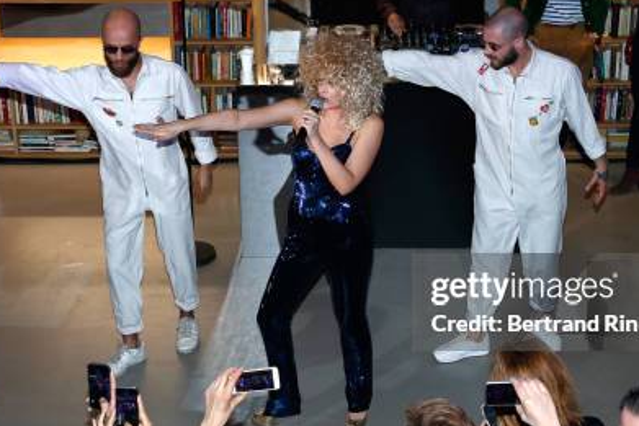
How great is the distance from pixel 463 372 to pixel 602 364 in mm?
631

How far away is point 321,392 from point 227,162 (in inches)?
109

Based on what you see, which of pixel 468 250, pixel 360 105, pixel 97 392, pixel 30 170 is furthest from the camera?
pixel 30 170

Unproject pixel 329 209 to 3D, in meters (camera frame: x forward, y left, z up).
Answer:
(4.38, -0.04, 0.01)

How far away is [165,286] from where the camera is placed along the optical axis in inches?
238

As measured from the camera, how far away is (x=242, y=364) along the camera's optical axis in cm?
529

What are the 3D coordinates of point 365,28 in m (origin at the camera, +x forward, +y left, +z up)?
(6.06, -0.24, 0.96)

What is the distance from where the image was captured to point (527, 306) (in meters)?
5.64

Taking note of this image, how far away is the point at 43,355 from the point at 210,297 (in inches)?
35.9

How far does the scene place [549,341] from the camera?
539 centimetres

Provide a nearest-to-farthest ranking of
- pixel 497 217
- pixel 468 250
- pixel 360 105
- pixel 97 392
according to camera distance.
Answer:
1. pixel 97 392
2. pixel 360 105
3. pixel 497 217
4. pixel 468 250

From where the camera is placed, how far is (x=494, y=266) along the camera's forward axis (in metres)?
5.24

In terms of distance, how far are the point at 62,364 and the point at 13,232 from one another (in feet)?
5.01

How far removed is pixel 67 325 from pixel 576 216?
9.60 ft

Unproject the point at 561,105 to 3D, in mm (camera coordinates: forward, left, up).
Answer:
(4939, -1025, 457)

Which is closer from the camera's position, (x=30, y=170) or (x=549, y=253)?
(x=549, y=253)

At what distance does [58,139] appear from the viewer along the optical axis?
7.56 metres

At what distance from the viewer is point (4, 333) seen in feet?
18.3

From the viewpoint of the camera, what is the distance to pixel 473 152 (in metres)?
6.05

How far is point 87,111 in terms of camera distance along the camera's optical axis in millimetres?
4928

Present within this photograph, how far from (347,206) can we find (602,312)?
1.91m

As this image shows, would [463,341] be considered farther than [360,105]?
Yes

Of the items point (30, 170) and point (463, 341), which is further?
point (30, 170)
